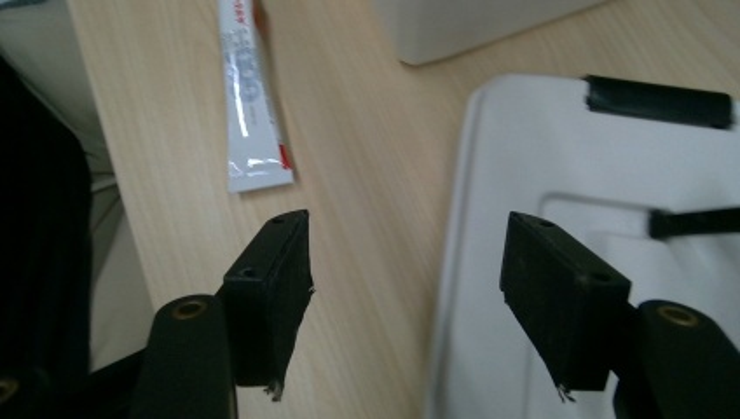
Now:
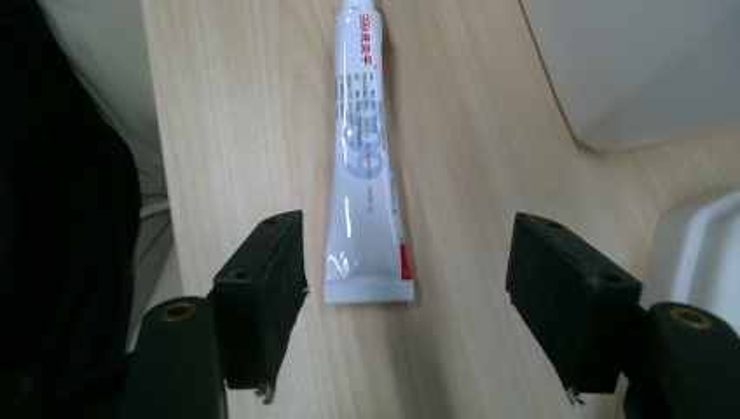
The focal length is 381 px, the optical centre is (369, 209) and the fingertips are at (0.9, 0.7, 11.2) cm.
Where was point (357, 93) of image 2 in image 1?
[236, 44]
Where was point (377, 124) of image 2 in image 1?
[252, 63]
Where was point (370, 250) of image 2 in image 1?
[258, 150]
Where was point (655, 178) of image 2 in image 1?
[458, 81]
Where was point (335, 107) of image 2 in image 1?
[223, 56]
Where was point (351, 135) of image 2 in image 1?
[235, 73]
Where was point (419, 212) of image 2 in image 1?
[295, 125]
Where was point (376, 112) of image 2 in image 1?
[250, 55]
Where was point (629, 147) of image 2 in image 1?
[436, 58]
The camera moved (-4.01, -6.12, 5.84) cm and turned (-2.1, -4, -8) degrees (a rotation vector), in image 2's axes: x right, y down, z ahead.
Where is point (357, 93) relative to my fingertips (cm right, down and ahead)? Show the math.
In image 1: (236, 44)
Lens distortion: small
With the camera's turn undone = (236, 44) rotated by (2.1, 4, 8) degrees = (288, 15)
Parallax in y = 15 − 93 = -78 px
Pixels from centre = 15 − 209 = -194 px
Depth = (focal length × move down − pixels from centre × move ahead) / parallax = (381 × (-6.12) − (-194) × 5.84) / (-78) = (-2331.72 − (-1132.96)) / (-78) = -1198.76 / (-78) = 15.4 cm
Right of the camera = (x − centre x) × depth / focal length = (357 − 369) × 15.4 / 381 = -0.5 cm
Down from the camera = (y − centre y) × depth / focal length = (93 − 209) × 15.4 / 381 = -4.7 cm
Offset = (right, down, depth) − fingertips = (-0.5, -4.7, 15.4) − (0.9, 0.7, 11.2) = (-1.4, -5.4, 4.2) cm
Between the fingers? no
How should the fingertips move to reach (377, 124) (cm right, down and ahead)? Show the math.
In image 1: (252, 63)
Lens distortion: small
With the camera's turn undone = (252, 63) rotated by (2.1, 4, 8) degrees = (301, 36)
Parallax in y = 36 − 124 = -88 px
Pixels from centre = 36 − 209 = -173 px
Depth = (focal length × move down − pixels from centre × move ahead) / parallax = (381 × (-6.12) − (-173) × 5.84) / (-88) = (-2331.72 − (-1010.32)) / (-88) = -1321.4 / (-88) = 15.0 cm
Right of the camera = (x − centre x) × depth / focal length = (377 − 369) × 15.0 / 381 = 0.3 cm
Down from the camera = (y − centre y) × depth / focal length = (124 − 209) × 15.0 / 381 = -3.3 cm
Offset = (right, down, depth) − fingertips = (0.3, -3.3, 15.0) − (0.9, 0.7, 11.2) = (-0.6, -4.0, 3.8) cm
Between the fingers? no
